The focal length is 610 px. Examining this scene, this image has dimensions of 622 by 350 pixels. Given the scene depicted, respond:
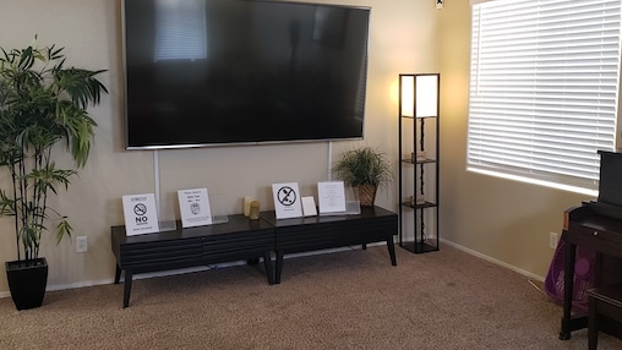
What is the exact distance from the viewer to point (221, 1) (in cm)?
410

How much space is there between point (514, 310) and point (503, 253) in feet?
2.97

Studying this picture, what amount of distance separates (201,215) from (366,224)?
118cm

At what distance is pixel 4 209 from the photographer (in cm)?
376

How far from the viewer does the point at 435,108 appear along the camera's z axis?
4.81 metres

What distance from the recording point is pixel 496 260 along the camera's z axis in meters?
4.59

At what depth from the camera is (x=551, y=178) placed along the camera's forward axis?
4092 millimetres

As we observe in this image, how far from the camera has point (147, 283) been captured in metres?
4.24

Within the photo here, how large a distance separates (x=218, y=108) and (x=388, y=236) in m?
1.56

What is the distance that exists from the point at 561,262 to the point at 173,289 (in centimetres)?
252

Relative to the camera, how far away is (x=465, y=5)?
4.75m

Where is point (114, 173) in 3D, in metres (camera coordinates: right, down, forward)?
(-1.33, -0.01, 4.16)

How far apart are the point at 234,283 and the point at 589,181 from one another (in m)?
2.44

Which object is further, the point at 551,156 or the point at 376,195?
the point at 376,195

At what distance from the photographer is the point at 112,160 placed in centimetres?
414

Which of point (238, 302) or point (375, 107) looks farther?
point (375, 107)

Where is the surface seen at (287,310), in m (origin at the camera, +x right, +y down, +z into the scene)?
(-0.14, 0.83, 3.73)

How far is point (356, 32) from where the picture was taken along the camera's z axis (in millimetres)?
4600

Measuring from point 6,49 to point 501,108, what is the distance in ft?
11.1

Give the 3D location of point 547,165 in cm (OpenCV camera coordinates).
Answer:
(163, -6, 411)

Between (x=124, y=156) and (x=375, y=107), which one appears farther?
(x=375, y=107)
